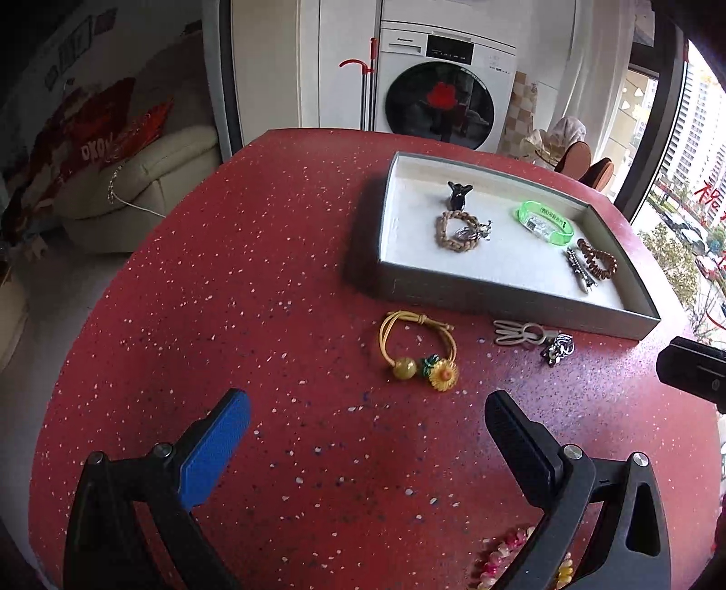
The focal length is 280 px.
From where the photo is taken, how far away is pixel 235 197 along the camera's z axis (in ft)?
0.962

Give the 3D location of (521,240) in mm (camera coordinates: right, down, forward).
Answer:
(163, -74, 256)

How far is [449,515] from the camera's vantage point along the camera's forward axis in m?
0.115

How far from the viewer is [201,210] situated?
27.8 cm

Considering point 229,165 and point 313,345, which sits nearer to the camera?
point 313,345

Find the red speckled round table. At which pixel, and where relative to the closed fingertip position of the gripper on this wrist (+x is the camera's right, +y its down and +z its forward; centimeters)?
(227, 282), offset (-11.3, -5.8, 7.7)

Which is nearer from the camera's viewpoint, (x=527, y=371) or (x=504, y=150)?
(x=527, y=371)

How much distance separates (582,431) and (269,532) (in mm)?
207

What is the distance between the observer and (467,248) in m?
0.234

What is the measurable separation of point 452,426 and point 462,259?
0.469ft

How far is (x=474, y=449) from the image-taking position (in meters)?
0.138

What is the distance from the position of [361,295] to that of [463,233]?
121 millimetres

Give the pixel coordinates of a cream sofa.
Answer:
[136,182]

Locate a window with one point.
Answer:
[681,182]

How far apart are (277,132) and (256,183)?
235 millimetres

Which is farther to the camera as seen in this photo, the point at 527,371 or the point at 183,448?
the point at 527,371

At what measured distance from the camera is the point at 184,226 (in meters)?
0.259

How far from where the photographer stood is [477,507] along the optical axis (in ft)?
0.382

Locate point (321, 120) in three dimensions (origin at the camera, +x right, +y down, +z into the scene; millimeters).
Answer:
(-218, -913, 1107)

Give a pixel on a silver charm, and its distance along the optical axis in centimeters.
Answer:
(533, 341), 17.7 centimeters

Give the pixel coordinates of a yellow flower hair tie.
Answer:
(419, 350)

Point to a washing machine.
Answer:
(442, 86)

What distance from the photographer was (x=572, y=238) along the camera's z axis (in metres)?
0.276
